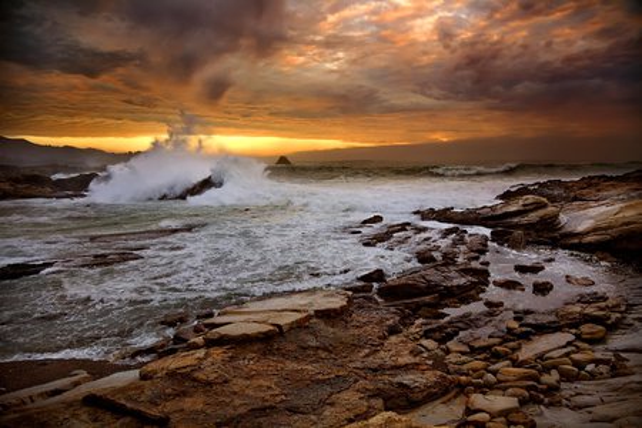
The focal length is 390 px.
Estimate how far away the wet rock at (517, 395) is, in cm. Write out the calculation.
Endpoints: (508, 388), (529, 401)
Real size ≈ 25.0 cm
Size in the image = √((529 - 508)² + (401 - 388)²) = 25 px
Distance = focal length × real size / size in the image = 390 × 25.0 / 25 = 390.0 cm
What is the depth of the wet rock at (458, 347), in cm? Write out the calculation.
Endpoints: (446, 345), (469, 348)
Real size ≈ 31.8 cm
Size in the image = √((469 - 446)² + (348 - 345)²) = 23 px
Distance = focal length × real size / size in the image = 390 × 31.8 / 23 = 539.2 cm
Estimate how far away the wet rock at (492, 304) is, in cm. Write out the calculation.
Endpoints: (483, 303), (504, 305)
Real size ≈ 36.5 cm
Size in the image = √((504 - 483)² + (305 - 303)²) = 21 px
Distance = focal length × real size / size in the image = 390 × 36.5 / 21 = 677.9 cm
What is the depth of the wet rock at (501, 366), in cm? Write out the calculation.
Endpoints: (488, 370), (511, 361)
Real size ≈ 29.4 cm
Size in the image = √((511 - 488)² + (370 - 361)²) = 25 px
Distance = focal length × real size / size in the image = 390 × 29.4 / 25 = 458.6 cm
